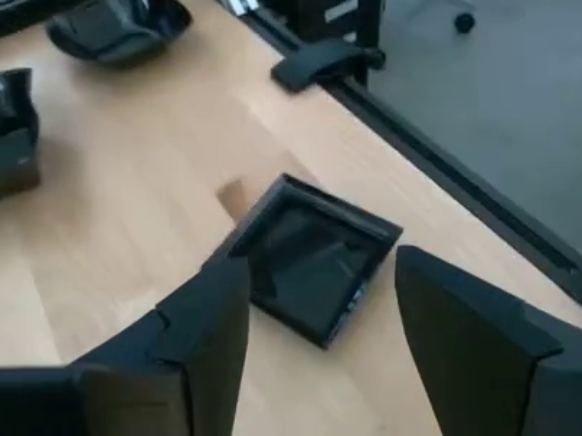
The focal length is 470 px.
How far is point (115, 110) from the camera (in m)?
0.291
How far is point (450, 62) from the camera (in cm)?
137.0
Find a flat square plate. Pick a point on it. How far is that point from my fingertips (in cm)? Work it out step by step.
Where the fingertips would meet: pixel (317, 263), depth ≈ 11.0 cm
Flat square plate: pixel (311, 259), depth ≈ 19.6 cm
Ahead = object depth − fingertip depth = 19.6 − 11.0 = 8.6 cm
Right of the fingertips ≈ 0.6 cm
Down from the fingertips ≈ 1.4 cm
Total distance = √(ahead² + right² + down²) = √(8.6² + 0.6² + 1.4²) = 8.7 cm
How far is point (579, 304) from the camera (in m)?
0.178
